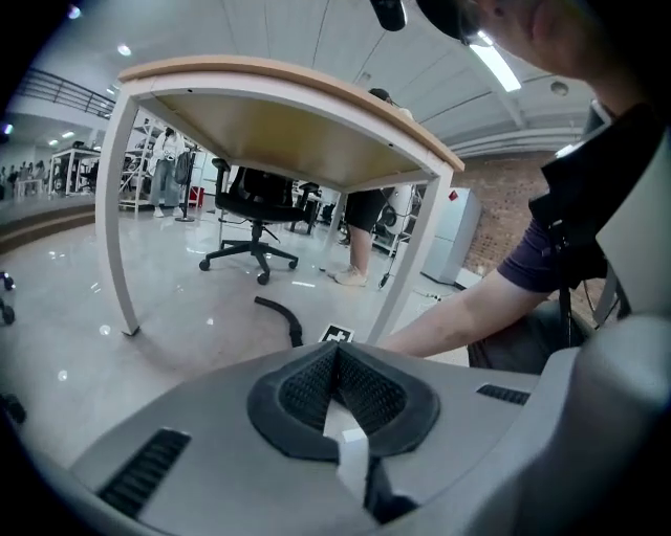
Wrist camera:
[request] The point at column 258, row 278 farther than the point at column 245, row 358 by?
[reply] Approximately 43 centimeters
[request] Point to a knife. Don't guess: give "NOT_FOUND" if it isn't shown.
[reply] NOT_FOUND
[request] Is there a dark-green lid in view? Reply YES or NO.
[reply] NO
